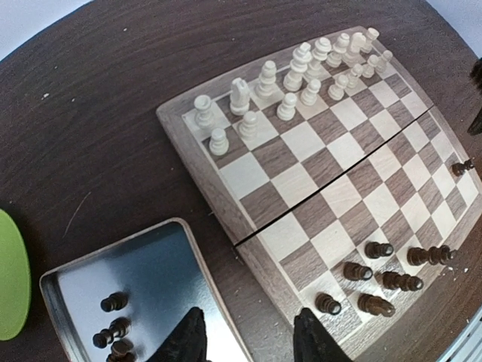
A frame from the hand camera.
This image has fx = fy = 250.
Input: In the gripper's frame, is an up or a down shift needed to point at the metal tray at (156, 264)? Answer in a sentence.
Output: It's down.
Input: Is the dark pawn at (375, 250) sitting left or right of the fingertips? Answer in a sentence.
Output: For the dark pawn at (375, 250), it's right.
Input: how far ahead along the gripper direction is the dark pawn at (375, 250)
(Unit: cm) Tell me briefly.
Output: 8.5cm more.
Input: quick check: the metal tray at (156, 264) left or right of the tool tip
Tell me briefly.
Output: Left, as far as I can tell.
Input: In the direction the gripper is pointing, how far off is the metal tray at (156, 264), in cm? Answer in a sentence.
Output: I'd say 9.7cm.
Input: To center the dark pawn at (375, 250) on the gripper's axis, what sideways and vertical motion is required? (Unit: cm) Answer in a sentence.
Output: It's 10.2cm right and 3.6cm down in the gripper's frame.
